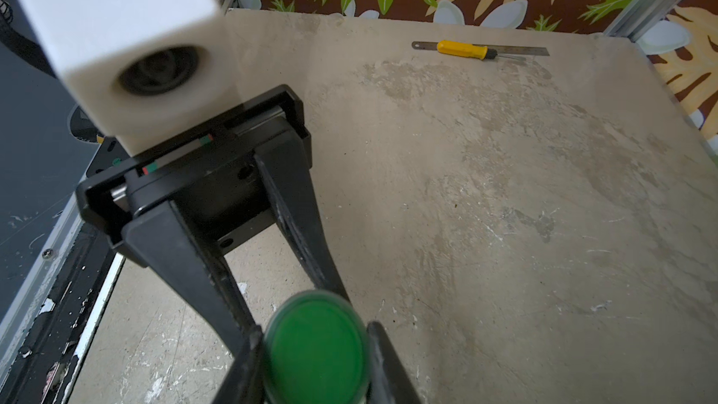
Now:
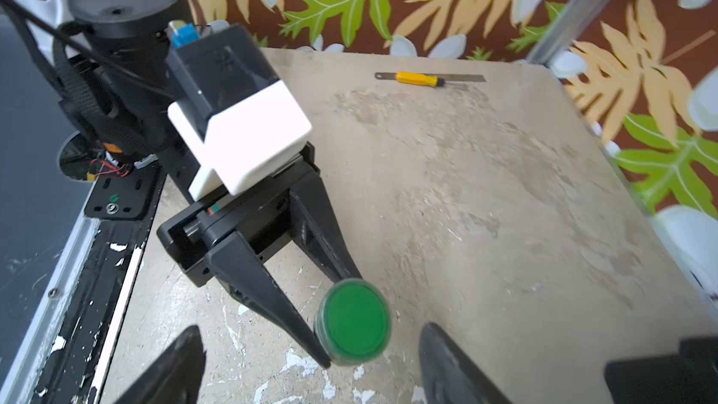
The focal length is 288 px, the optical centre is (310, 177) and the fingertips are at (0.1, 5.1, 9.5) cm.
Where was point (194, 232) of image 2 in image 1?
[123, 197]
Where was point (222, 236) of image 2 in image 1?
[148, 205]
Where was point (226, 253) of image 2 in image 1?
[150, 229]
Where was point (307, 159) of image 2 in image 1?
[294, 118]
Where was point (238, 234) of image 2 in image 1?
[171, 205]
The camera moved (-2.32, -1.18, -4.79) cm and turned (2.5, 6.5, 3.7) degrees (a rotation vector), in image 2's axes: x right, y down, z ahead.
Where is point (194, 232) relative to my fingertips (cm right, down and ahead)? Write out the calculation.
In image 1: (123, 197)
Lens distortion: small
Without the rotation = (123, 197) rotated by (-2.5, -6.5, -3.7) degrees = (74, 226)
Shift in x = 74 - 194 = -120 px
Pixels from centre = 74 - 310 = -236 px
Depth = (focal length * move right - pixels from centre * move ahead) / shift = (288 * (-2.32) - (-236) * (-4.79)) / (-120) = (-668.16 - 1130.44) / (-120) = -1798.6 / (-120) = 15.0 cm
Right of the camera ~ -6.0 cm
Down from the camera ~ 2.7 cm
Offset = (right, down, depth) - fingertips = (-6.0, 2.7, 15.0) - (0.1, 5.1, 9.5) = (-6.1, -2.4, 5.5) cm
Would closing now pinch that exact spot? no
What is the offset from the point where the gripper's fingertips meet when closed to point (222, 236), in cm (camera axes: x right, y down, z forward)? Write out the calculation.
In image 1: (148, 205)
Lens distortion: small
Without the rotation = (148, 205) rotated by (-2.5, -6.5, -3.7) degrees = (103, 233)
Shift in x = 103 - 222 = -119 px
Pixels from centre = 103 - 310 = -207 px
Depth = (focal length * move right - pixels from centre * move ahead) / shift = (288 * (-2.32) - (-207) * (-4.79)) / (-119) = (-668.16 - 991.53) / (-119) = -1659.69 / (-119) = 13.9 cm
Right of the camera ~ -4.3 cm
Down from the camera ~ 2.7 cm
Offset = (right, down, depth) - fingertips = (-4.3, 2.7, 13.9) - (0.1, 5.1, 9.5) = (-4.4, -2.4, 4.4) cm
Would closing now pinch that exact spot? no
